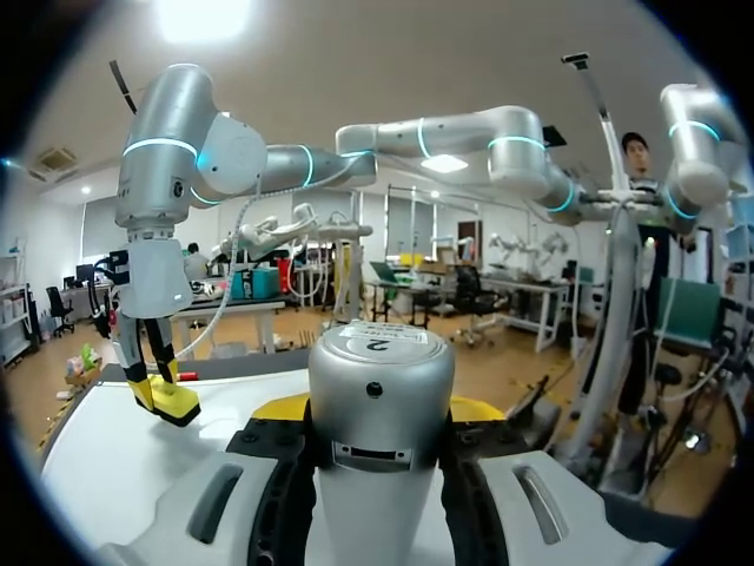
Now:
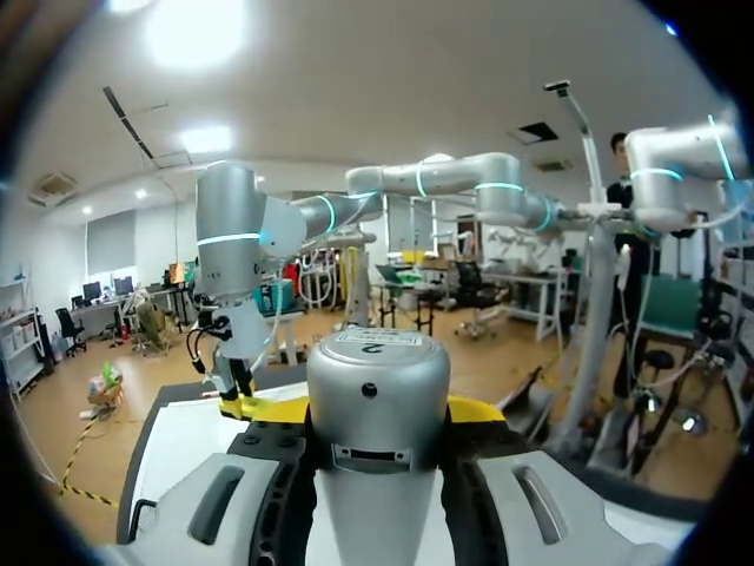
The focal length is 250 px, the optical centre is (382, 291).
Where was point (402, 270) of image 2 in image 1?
[398, 272]
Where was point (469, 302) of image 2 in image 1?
[467, 308]
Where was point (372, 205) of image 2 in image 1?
[363, 167]
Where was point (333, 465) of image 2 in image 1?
on the gripper
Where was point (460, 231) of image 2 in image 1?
[460, 236]
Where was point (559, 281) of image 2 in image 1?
[560, 291]
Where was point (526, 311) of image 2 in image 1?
[525, 321]
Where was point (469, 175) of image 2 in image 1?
[481, 129]
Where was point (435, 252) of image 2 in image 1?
[433, 257]
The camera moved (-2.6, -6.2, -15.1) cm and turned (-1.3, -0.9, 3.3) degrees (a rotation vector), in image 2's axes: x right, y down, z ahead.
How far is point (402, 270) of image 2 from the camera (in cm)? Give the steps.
In image 1: (398, 272)
Lens distortion: small
With the camera's turn undone = (398, 272) rotated by (1.3, 0.9, -3.3) degrees = (401, 265)
Shift in y = 265 - 270 = -5 px, too small to triangulate
Depth by eye ~ 488.0 cm
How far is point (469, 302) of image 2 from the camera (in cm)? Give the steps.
In image 1: (467, 308)
Lens distortion: small
With the camera's turn undone = (467, 308) rotated by (1.3, 0.9, -3.3) degrees = (472, 297)
Shift in y = 297 - 302 = -5 px, too small to triangulate
Depth by eye ~ 305.1 cm
